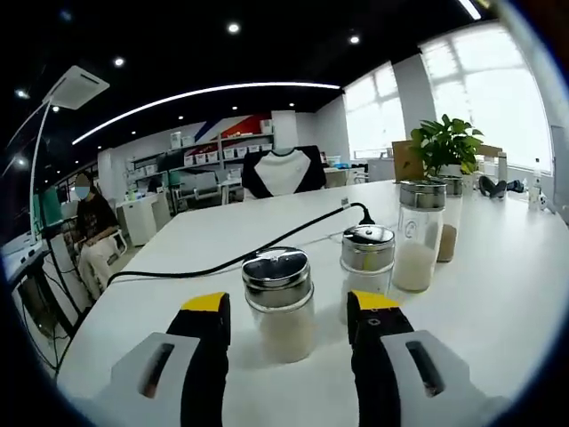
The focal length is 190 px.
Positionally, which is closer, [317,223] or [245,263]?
[245,263]

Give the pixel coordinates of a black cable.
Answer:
(226, 264)

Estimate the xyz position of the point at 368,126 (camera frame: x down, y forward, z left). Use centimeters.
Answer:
(-167.5, 321.4, -154.7)

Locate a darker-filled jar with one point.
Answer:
[449,222]

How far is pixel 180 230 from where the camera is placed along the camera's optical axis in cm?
50.9

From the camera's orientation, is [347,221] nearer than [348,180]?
Yes

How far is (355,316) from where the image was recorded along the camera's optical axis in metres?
0.078

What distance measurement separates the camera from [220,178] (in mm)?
4445

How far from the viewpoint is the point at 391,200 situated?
616 mm

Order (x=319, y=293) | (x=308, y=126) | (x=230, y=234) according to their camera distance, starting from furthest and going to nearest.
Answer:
(x=308, y=126) > (x=230, y=234) > (x=319, y=293)

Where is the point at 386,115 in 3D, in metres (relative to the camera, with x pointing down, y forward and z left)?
(-1.691, 2.669, -1.687)

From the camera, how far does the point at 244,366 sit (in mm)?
112

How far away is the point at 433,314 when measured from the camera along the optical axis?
128 millimetres

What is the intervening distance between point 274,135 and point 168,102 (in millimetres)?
2914

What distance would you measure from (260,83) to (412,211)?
149.27 inches

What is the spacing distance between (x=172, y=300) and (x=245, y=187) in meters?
0.879

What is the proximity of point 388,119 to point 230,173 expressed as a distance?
3502 mm

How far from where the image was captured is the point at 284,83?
10.099ft

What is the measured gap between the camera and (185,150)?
4226 millimetres
